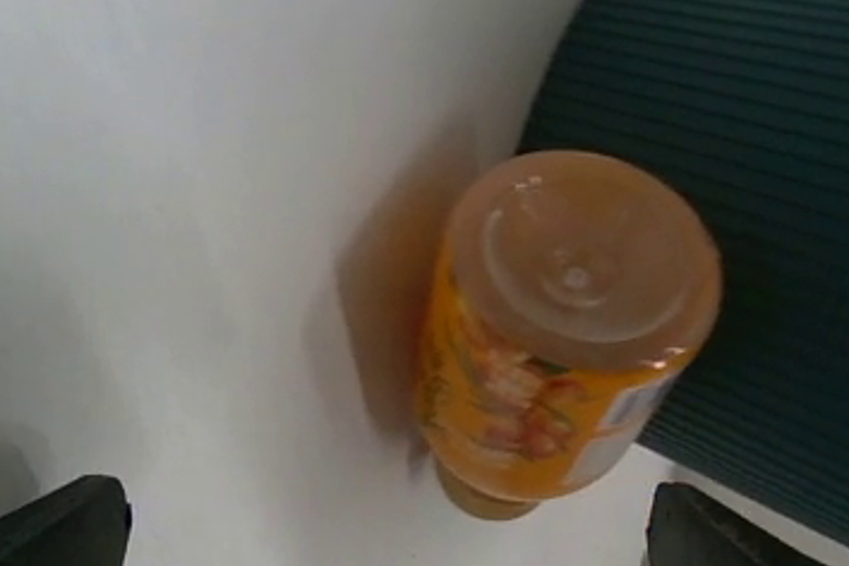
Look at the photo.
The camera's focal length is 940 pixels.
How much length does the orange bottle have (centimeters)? 9.3
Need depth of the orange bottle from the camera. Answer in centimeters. 20.7
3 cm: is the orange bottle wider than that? yes
